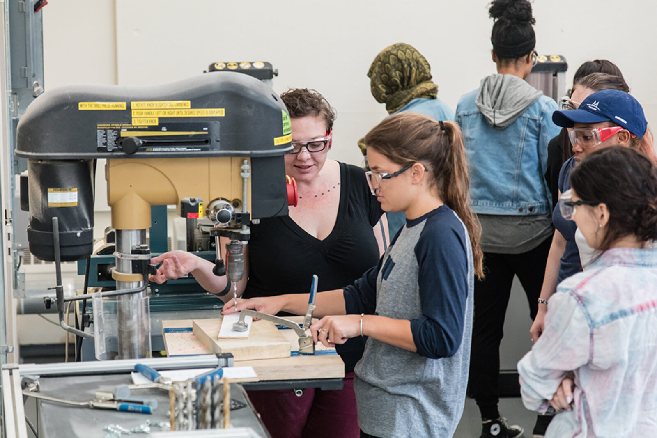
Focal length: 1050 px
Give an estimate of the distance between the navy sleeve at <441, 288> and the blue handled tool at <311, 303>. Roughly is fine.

0.4 m

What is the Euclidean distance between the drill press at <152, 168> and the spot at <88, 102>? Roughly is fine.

0.2 m

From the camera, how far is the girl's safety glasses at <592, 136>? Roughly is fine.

3.2 m

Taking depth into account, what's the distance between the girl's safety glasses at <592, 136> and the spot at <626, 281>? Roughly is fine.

0.9 m

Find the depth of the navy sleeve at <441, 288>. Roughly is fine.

2.5 m

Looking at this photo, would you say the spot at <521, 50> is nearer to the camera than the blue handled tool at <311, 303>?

no

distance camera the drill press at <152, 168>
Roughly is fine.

2.5 m

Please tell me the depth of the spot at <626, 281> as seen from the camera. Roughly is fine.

2.3 m

